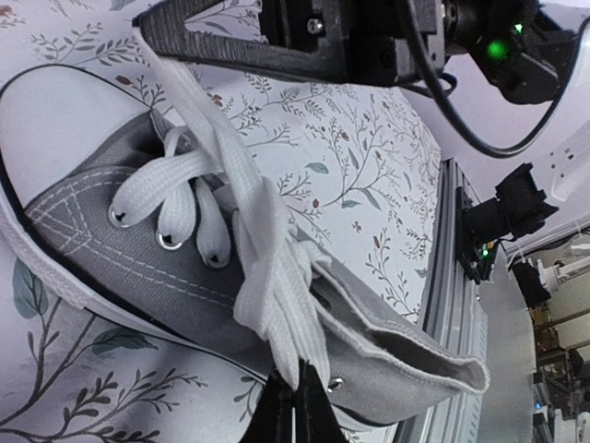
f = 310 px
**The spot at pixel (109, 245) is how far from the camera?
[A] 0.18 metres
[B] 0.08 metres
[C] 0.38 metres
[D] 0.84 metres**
B

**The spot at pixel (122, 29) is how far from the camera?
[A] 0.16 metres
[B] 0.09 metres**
A

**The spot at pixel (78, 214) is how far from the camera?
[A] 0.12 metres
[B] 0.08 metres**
B

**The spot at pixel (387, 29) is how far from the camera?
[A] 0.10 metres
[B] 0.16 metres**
A

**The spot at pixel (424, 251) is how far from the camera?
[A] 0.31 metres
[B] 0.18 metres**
A

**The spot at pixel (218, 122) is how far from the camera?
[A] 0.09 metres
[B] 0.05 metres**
A

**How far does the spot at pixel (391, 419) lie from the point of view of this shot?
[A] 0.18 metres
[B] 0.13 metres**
B

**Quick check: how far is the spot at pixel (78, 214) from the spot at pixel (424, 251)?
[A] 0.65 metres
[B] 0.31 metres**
B

